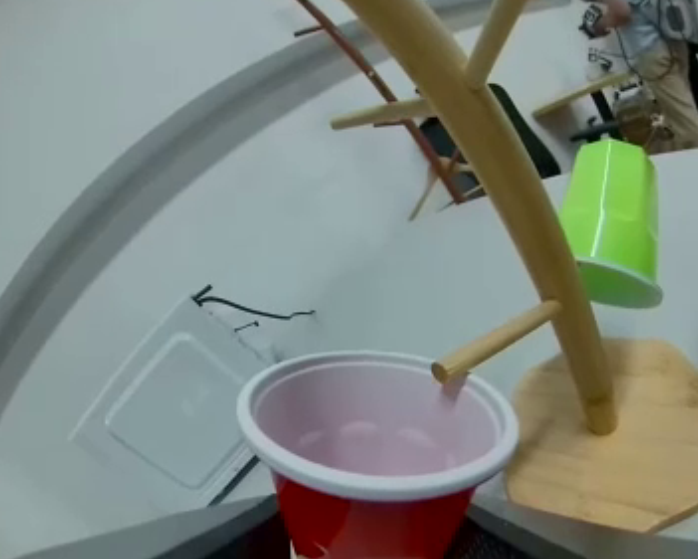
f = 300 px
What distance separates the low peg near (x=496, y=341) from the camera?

About 10.1 cm from the camera.

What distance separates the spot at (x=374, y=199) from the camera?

About 115.1 cm from the camera.

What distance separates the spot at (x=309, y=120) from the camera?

About 108.9 cm from the camera.

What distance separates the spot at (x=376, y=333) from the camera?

About 51.1 cm from the camera.

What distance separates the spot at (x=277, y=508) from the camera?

About 6.8 cm from the camera.

